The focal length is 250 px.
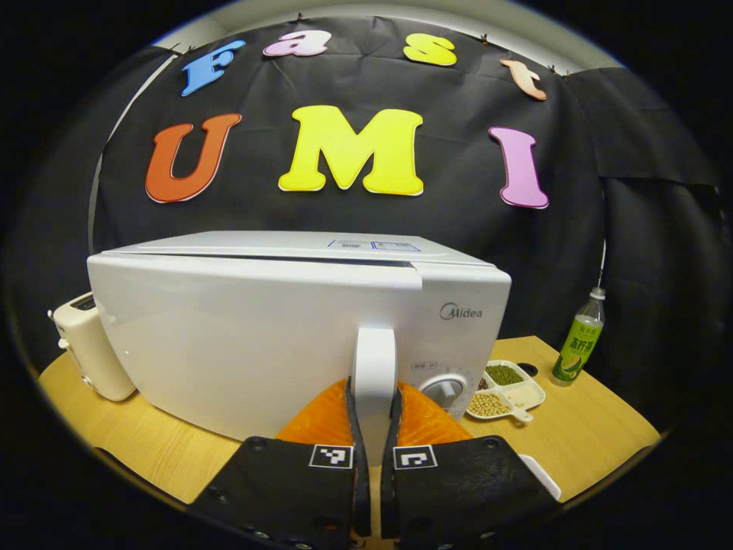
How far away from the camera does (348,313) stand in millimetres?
142

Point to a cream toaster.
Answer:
(88, 347)

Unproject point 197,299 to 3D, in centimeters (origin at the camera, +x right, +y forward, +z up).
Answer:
(-11.5, 13.6, -1.8)

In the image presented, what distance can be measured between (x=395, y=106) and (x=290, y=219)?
470 millimetres

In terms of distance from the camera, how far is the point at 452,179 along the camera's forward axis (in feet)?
1.88

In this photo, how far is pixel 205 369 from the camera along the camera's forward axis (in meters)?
0.15

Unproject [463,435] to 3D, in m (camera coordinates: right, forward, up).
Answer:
(0.039, 0.075, -0.077)

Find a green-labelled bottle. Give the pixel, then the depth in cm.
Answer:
[579, 344], 28.7 cm

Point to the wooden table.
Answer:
[581,435]

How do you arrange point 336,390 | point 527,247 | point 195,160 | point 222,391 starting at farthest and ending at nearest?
point 527,247, point 195,160, point 222,391, point 336,390

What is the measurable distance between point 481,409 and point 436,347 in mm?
244

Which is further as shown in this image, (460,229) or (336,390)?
(460,229)

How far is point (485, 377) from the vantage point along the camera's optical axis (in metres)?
0.36

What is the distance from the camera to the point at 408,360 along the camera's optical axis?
16.0cm

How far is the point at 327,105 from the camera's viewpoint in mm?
517

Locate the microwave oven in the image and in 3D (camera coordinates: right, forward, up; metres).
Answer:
(259,336), at (-0.070, 0.144, -0.045)

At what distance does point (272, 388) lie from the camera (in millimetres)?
156

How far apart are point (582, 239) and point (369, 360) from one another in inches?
35.18

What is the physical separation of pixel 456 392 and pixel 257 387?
16.1 centimetres

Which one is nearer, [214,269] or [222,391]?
[214,269]

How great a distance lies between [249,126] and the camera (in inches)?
19.54
